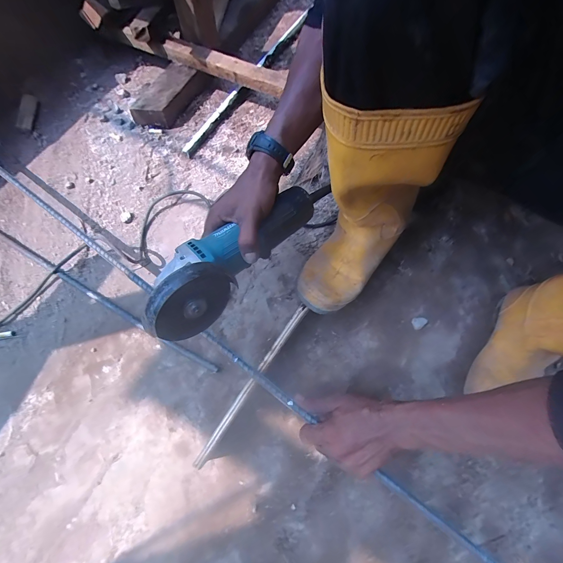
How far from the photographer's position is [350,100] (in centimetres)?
23.4

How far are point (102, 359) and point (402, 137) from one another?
53.4cm

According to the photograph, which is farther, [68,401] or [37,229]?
[37,229]

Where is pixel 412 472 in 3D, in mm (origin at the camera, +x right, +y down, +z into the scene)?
(196, 285, 430)

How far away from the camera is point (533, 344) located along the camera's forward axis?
0.40 m

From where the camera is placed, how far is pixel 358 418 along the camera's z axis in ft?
1.20

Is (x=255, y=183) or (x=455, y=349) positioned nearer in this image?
(x=255, y=183)

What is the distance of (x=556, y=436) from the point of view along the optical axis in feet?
0.76

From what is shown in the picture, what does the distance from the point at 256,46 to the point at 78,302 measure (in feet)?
2.44

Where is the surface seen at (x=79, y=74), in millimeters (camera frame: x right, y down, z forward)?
(-490, -503, 696)

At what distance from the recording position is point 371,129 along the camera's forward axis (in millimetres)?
251

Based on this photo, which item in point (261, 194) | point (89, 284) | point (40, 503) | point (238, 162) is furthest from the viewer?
point (238, 162)

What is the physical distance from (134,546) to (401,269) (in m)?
0.60

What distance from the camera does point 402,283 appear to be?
533mm

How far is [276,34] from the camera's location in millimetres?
745

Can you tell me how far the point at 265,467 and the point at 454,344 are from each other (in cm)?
36.8

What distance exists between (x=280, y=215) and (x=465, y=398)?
0.977ft

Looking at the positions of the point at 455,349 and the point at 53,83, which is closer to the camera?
the point at 455,349

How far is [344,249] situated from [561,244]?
445mm

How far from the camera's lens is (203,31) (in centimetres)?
62.2

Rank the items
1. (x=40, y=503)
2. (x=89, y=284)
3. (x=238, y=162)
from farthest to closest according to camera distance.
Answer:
(x=238, y=162), (x=89, y=284), (x=40, y=503)

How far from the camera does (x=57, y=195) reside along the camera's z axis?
1.916 ft

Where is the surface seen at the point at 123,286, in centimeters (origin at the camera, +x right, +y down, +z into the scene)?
(-28.7, 0.9, 52.2)
